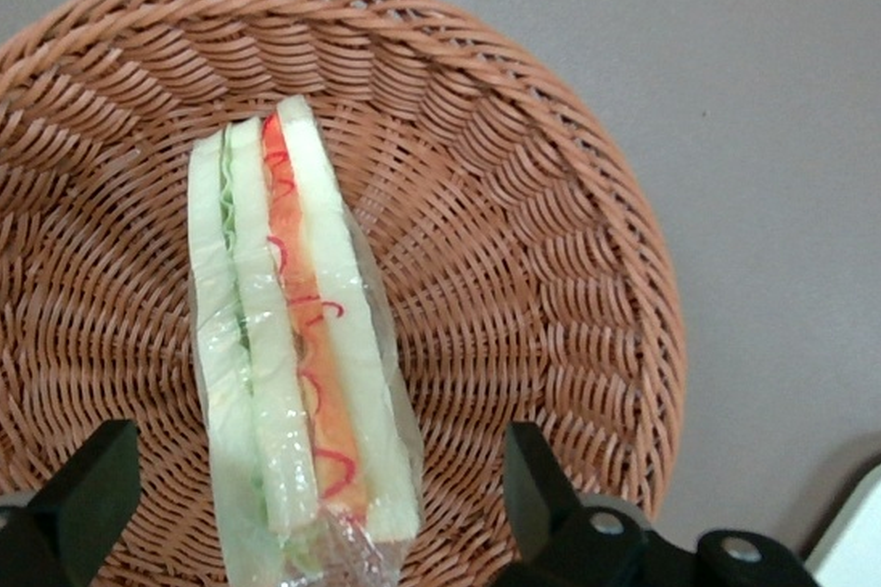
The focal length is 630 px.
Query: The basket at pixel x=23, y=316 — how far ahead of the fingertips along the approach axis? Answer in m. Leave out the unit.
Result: 0.094
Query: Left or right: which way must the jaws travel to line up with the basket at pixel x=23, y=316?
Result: left
